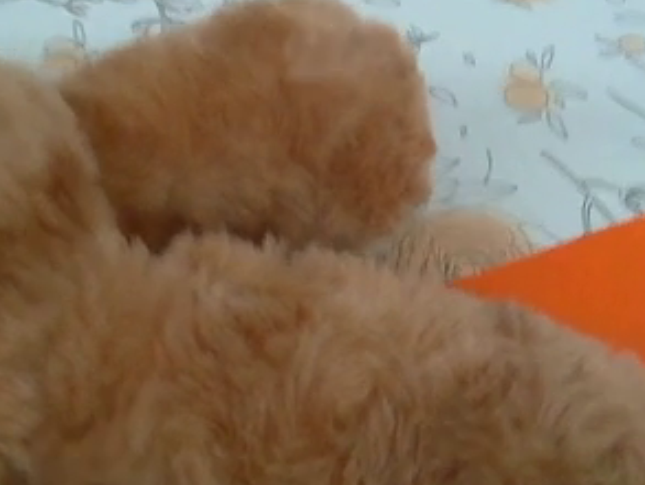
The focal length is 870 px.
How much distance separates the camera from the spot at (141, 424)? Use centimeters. 11 cm
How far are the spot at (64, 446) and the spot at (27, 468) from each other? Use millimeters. 5 mm
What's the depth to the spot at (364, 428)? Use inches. 5 in
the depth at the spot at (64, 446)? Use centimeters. 11 cm
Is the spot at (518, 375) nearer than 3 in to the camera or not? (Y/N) N
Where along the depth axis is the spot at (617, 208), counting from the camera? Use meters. 0.23 m
